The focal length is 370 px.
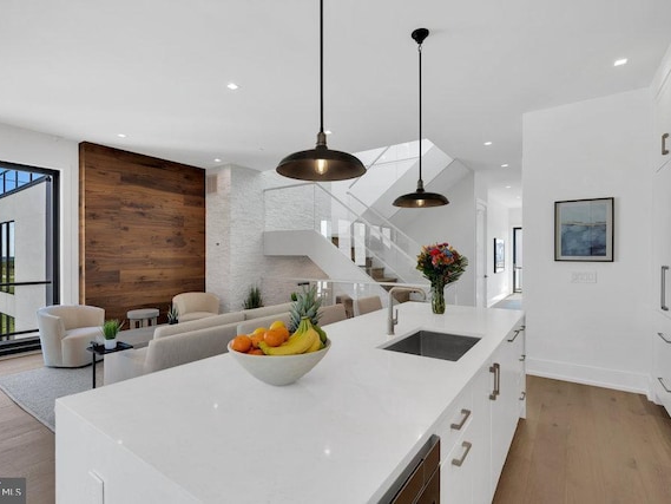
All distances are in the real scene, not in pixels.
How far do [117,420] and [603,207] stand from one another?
175 inches

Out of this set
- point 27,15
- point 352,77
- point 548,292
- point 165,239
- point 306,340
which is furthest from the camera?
point 165,239

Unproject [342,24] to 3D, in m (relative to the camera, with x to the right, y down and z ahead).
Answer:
(0.05, -1.64, 2.63)

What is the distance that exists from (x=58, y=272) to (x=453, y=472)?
5.84 m

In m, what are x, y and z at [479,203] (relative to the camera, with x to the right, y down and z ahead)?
(3.02, -1.02, 7.85)

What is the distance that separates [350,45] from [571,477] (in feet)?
10.9

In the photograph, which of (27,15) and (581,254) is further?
(581,254)

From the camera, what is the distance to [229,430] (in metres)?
0.98

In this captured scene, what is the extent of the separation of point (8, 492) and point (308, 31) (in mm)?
3511

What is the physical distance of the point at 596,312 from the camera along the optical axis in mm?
3857

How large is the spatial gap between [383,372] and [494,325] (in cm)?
127

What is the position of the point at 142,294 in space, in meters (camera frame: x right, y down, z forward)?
(-3.18, 0.70, 5.88)

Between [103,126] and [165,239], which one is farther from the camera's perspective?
[165,239]

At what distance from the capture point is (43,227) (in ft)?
17.0

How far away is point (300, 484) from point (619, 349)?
13.7 feet

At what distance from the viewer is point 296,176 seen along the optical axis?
1.96 metres

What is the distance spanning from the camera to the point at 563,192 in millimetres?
4008

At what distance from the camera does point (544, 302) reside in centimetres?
411

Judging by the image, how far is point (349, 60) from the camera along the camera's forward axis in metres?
3.13

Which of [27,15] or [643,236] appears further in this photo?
[643,236]

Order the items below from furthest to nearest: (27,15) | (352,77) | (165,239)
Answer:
(165,239) > (352,77) > (27,15)

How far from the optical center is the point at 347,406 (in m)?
1.16

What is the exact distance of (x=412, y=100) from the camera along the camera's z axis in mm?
3998
